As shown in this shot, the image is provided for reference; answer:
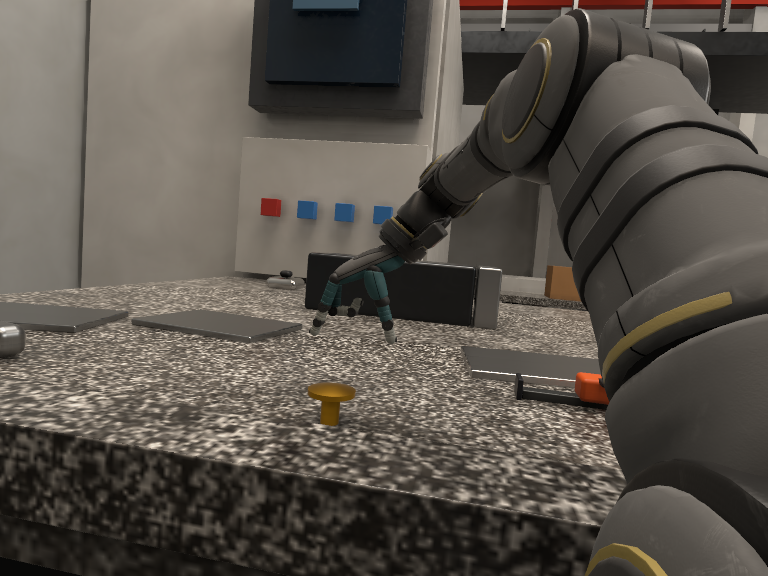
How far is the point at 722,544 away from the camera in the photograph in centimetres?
8.7

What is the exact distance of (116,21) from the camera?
8.442 feet

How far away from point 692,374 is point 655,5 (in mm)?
6411

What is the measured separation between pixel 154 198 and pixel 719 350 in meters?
2.856

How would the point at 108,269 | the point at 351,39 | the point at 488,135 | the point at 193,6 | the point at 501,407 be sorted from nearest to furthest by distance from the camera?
the point at 488,135 → the point at 501,407 → the point at 351,39 → the point at 193,6 → the point at 108,269

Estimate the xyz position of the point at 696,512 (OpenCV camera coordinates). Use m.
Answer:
(0.062, 0.044, 0.095)

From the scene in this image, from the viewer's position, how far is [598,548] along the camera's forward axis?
12.7cm

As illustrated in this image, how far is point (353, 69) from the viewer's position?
215.9cm

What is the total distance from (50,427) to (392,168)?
198.7 cm

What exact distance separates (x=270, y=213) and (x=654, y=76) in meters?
2.157

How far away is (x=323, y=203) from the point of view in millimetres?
2275

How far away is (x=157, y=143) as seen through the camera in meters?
2.574

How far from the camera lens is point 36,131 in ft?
7.903

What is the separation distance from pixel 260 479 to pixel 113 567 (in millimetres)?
157

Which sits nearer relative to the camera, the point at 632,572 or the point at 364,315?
the point at 632,572

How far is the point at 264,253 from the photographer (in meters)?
2.344

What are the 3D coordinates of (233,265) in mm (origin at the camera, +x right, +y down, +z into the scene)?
(-792, -118, 2539)

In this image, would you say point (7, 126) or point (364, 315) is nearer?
point (364, 315)

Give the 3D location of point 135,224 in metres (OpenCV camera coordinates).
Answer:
(-1.354, -0.346, 2.629)

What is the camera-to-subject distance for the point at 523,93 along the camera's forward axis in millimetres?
259

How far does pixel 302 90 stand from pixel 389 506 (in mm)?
2261

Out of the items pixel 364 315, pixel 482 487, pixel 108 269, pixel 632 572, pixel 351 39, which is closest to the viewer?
pixel 632 572

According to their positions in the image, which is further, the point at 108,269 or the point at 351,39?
the point at 108,269
